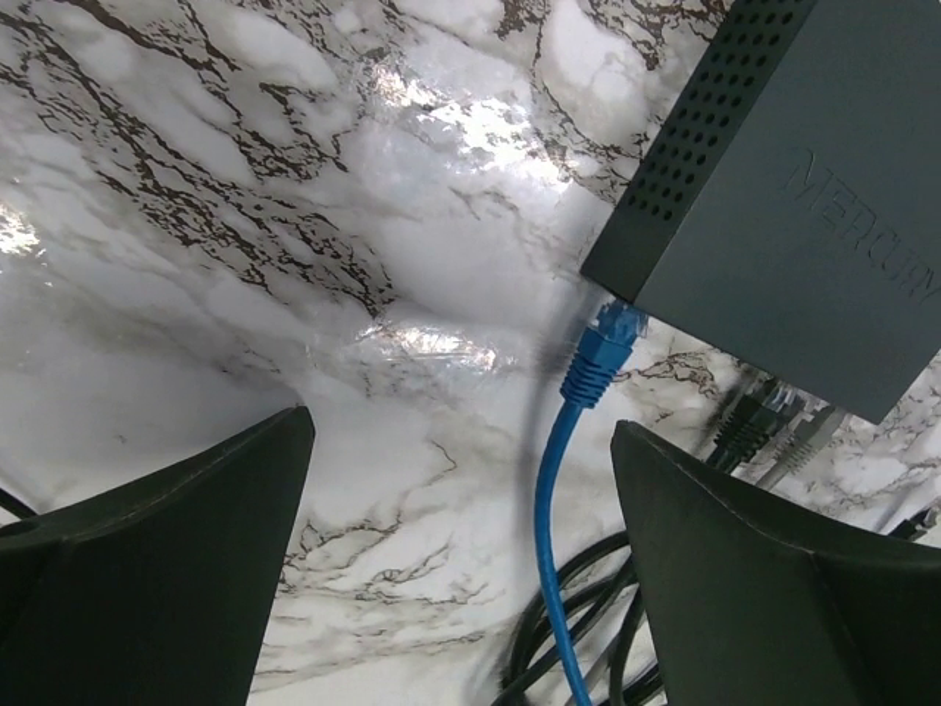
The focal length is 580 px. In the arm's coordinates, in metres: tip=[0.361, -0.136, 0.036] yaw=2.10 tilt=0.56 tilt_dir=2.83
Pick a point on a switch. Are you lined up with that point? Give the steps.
Switch: at (794, 191)
Going straight down, the gripper lands at: (423, 395)
Gap right in the picture ≈ 0.095 m
Gap up in the picture ≈ 0.054 m
Picture right, in the arm's axes = (cos(yaw), sin(yaw)) = (cos(2.10), sin(2.10)) = (-0.505, 0.863)
Picture up, in the arm's axes = (-sin(yaw), cos(yaw)) = (-0.863, -0.505)
Move = gap right × picture right + gap up × picture up = 0.095 × (-0.505, 0.863) + 0.054 × (-0.863, -0.505) = (-0.095, 0.055) m
New position = tip + move = (0.361, -0.136) + (-0.095, 0.055) = (0.266, -0.081) m
Distance to move = √((-0.095)² + 0.055²) = 0.110 m
Lined up (within 0.02 m)? 0.110 ≥ 0.02, so no
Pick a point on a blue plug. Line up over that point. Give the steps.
Blue plug: at (603, 353)
Going straight down, the gripper lands at: (423, 395)
Gap right in the picture ≈ 0.048 m
Gap up in the picture ≈ 0.011 m
Picture right, in the arm's axes = (cos(yaw), sin(yaw)) = (cos(2.10), sin(2.10)) = (-0.505, 0.863)
Picture up, in the arm's axes = (-sin(yaw), cos(yaw)) = (-0.863, -0.505)
Move = gap right × picture right + gap up × picture up = 0.048 × (-0.505, 0.863) + 0.011 × (-0.863, -0.505) = (-0.034, 0.036) m
New position = tip + move = (0.361, -0.136) + (-0.034, 0.036) = (0.327, -0.100) m
Distance to move = √((-0.034)² + 0.036²) = 0.050 m
Lined up to begin with (within 0.02 m)? 0.050 ≥ 0.02, so no
